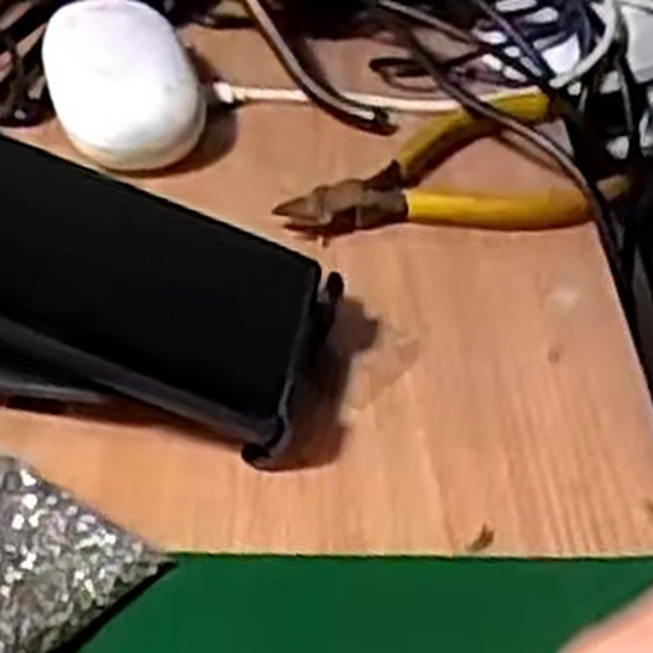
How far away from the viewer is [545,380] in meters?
0.42

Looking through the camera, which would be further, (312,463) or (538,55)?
(538,55)

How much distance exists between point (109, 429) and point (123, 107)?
0.464 ft

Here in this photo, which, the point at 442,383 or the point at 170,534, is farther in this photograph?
the point at 442,383

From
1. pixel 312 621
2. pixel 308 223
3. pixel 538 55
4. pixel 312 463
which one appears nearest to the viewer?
pixel 312 621

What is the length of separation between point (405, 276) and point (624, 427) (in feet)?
0.31

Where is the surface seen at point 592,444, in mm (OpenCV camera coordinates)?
(75, 34, 397)

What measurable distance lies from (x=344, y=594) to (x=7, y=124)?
0.853 feet

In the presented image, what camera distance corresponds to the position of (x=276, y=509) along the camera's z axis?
375mm

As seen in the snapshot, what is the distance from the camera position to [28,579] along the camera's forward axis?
331mm

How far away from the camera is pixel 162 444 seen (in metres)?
0.39

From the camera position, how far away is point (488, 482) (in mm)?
386

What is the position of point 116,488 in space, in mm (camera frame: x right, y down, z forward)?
(-59, 46, 382)

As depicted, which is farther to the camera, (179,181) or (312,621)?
(179,181)

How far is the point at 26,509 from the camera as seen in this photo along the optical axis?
34.5 cm

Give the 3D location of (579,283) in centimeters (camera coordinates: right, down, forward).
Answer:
(8.2, -1.4, 45.5)

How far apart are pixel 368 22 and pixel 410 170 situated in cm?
10.8

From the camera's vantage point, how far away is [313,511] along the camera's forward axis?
1.229ft

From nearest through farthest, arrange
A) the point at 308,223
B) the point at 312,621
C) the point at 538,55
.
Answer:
the point at 312,621 < the point at 308,223 < the point at 538,55

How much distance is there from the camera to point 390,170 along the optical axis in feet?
1.61

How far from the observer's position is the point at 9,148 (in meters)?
0.41

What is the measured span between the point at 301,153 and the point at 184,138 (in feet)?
0.16

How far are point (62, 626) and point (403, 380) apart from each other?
0.449 feet
